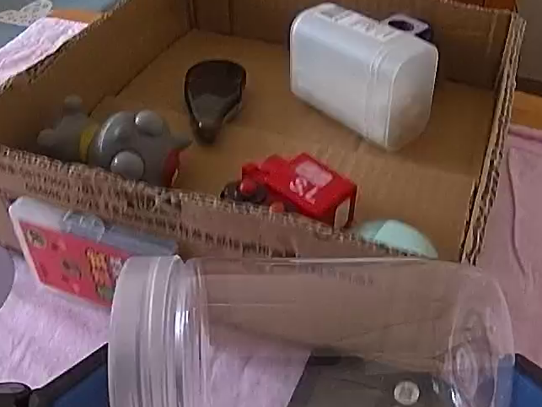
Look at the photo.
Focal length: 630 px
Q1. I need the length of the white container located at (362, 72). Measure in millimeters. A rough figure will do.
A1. 95 millimeters

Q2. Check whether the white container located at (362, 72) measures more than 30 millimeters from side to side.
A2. yes

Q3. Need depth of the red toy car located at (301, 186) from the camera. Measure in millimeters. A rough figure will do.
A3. 301 millimeters

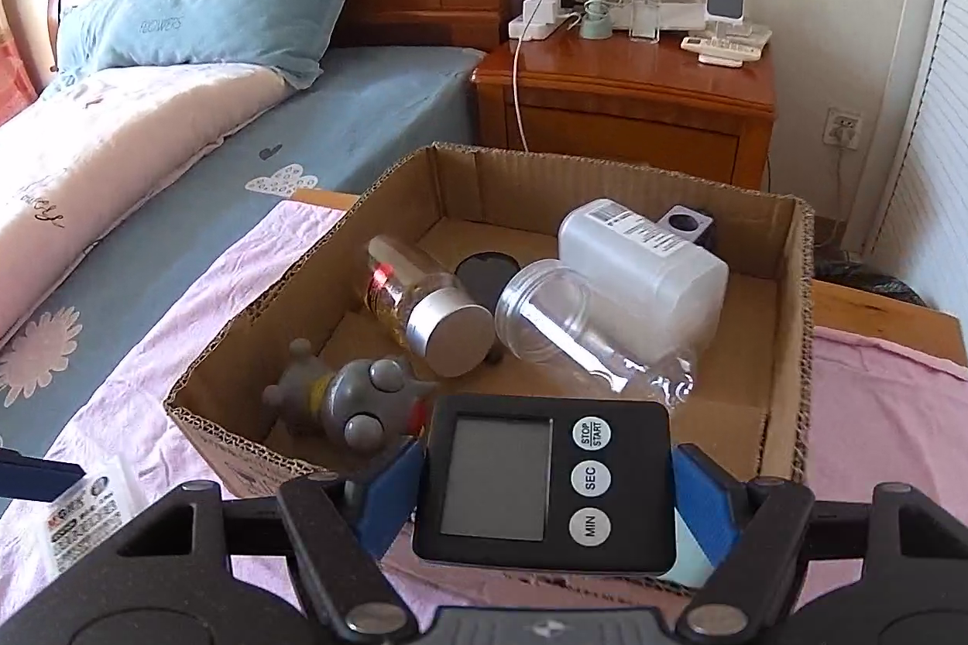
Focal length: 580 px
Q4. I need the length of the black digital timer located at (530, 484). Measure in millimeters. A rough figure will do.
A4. 54 millimeters

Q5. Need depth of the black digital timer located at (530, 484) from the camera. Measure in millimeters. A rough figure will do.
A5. 117 millimeters

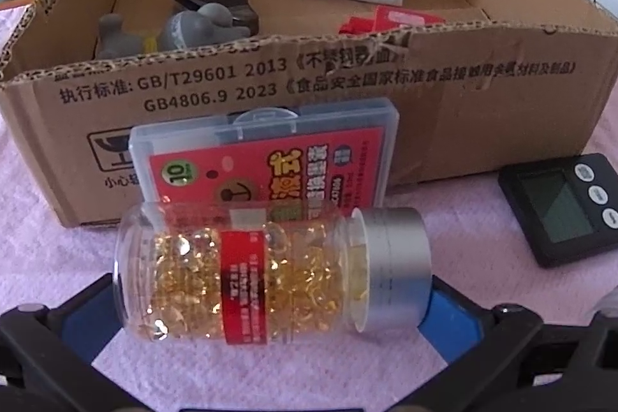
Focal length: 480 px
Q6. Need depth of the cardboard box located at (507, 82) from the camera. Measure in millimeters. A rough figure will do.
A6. 161 millimeters

